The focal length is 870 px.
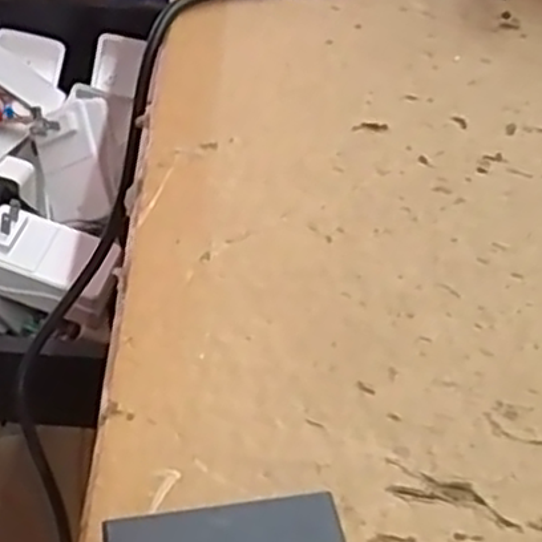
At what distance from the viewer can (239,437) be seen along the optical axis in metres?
0.208

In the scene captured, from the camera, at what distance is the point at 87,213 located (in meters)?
0.599

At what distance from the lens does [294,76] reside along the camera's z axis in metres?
0.303

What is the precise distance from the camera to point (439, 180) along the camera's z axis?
0.278 metres

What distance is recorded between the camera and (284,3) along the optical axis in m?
0.333

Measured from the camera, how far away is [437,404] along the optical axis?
0.224 meters

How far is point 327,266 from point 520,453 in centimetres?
7.0

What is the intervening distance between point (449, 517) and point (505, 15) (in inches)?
8.30

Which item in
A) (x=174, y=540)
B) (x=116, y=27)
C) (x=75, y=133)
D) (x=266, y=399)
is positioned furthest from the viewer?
(x=116, y=27)

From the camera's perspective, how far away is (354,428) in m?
0.216

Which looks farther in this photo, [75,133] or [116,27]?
[116,27]

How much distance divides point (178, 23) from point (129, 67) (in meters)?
0.403

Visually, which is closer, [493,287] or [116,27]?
[493,287]

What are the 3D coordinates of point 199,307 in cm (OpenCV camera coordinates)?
(-1.9, 1.0, 23.2)

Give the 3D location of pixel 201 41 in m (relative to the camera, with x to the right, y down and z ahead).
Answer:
(-0.025, -0.082, 0.310)

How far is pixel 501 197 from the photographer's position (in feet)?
0.916

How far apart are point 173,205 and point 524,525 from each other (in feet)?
0.414

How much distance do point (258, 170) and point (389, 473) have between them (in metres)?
0.104

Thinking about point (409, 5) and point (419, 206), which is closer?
point (419, 206)

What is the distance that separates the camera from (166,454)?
0.668 feet

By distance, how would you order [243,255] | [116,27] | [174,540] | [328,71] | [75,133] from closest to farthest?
[174,540] < [243,255] < [328,71] < [75,133] < [116,27]

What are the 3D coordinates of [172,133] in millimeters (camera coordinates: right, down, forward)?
(-31, -44, 274)
